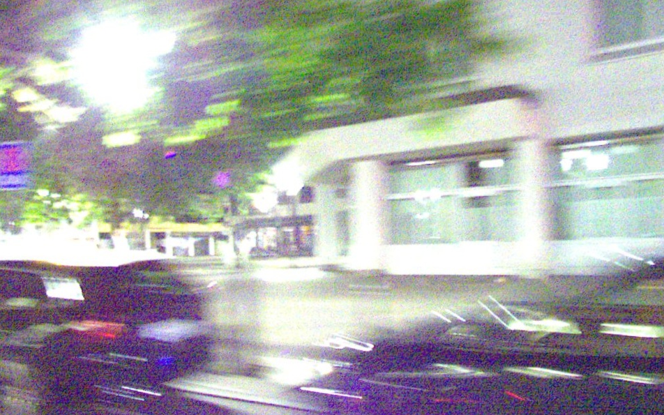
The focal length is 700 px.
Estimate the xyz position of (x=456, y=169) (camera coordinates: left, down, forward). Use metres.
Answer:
(-3.42, -1.01, 20.66)

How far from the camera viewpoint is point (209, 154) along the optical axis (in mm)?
28801

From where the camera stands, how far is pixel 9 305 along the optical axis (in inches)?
222

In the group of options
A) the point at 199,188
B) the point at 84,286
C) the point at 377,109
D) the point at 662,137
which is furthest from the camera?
the point at 199,188

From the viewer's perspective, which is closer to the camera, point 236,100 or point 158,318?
point 158,318

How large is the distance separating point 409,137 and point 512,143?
9.20 ft

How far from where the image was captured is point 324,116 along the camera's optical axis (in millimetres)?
7559

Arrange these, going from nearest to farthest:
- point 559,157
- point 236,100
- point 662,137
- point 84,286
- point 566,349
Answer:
point 566,349, point 84,286, point 236,100, point 662,137, point 559,157

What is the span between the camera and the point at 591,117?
17681mm

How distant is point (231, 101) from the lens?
24.9ft

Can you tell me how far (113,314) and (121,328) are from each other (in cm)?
13

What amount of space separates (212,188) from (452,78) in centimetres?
2507

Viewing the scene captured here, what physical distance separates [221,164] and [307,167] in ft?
28.4

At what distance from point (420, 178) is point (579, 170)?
440 centimetres

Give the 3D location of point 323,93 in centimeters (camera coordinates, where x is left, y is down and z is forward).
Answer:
(11, -117, 757)

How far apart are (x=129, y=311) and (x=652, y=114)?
14.9 meters

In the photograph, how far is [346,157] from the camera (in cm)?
2057

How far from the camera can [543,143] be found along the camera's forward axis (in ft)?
60.5

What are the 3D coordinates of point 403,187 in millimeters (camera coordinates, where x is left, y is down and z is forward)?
(-2114, -567, 22079)

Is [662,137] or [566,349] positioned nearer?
[566,349]

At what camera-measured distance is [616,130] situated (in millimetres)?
18261

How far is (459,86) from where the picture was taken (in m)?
6.70
